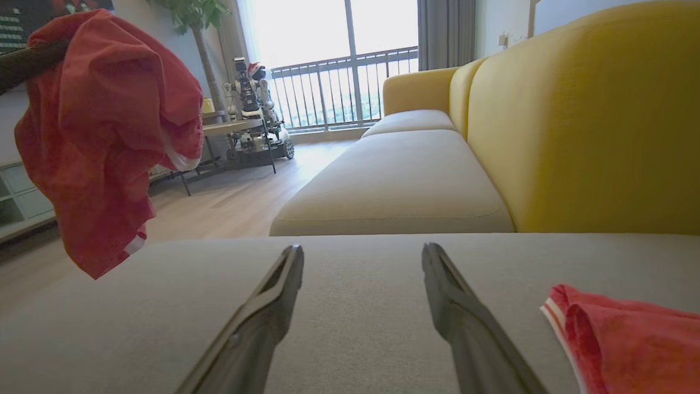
Find the distance between the surface at x=595, y=172 and the camera. Answer in centimetres. Return JSON. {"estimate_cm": 43.0}
How far would I have to move to get from the surface at x=661, y=386 to the surface at x=345, y=63 in a straight line, in centimetres? Return JSON. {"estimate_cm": 376.0}
Depth of the surface at x=553, y=379 from the viewer, in centimetres? Return JSON. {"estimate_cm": 20.2}
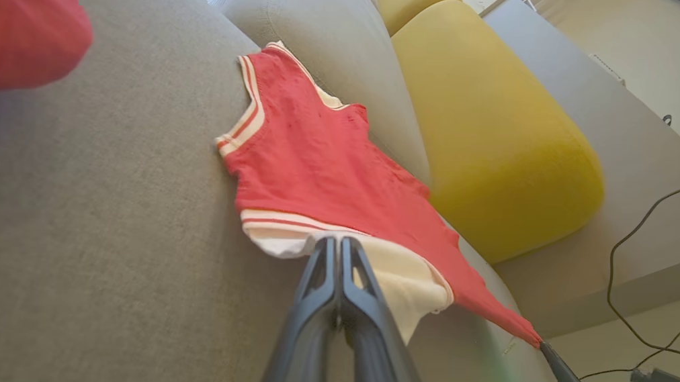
Find the distance between the surface at x=146, y=255 and the camera. Answer in centimetres. Return JSON. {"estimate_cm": 16.2}
How far would I have to move to get from the surface at x=314, y=197 to the surface at x=349, y=75 in a straight line, in centimetres? Return JSON. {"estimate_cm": 47.4}
Depth of the surface at x=186, y=300 from the viewer, in centimetres? Return JSON. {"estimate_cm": 16.6}
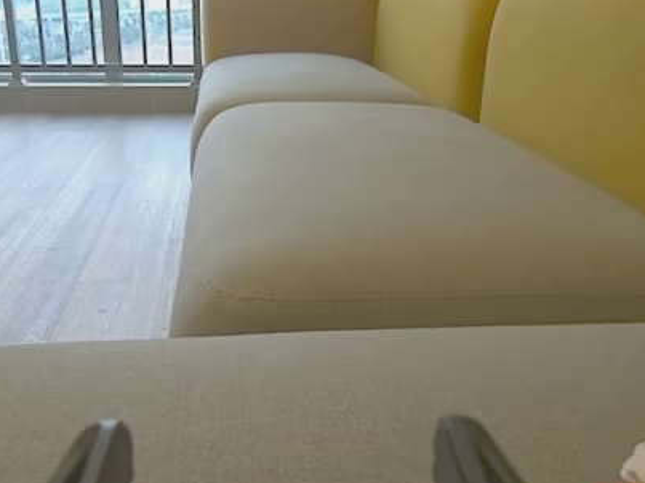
Find the distance between the surface at x=96, y=215 and the camera. Answer in centimetres. Return JSON. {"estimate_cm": 206.8}
How far would I have to move to get from the surface at x=362, y=72 to the surface at x=15, y=197 in a straight line, in centimetres? Return JSON. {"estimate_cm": 103.9}
Depth of the surface at x=362, y=72 from the viewer, in centimetres? Return JSON. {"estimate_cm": 206.3}
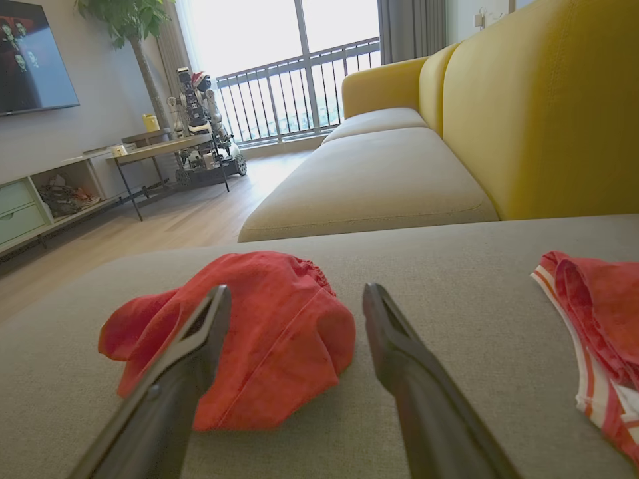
Find the distance between the surface at x=273, y=178 and the camera. Answer in centimetres. Return JSON. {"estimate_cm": 261.6}
How far would I have to move to get from the surface at x=542, y=385 to the surface at x=114, y=73 in a straight line, in centimetres? Return JSON. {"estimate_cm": 358.5}
Depth of the surface at x=114, y=73 from the viewer, in centimetres? Return JSON. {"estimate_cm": 276.1}
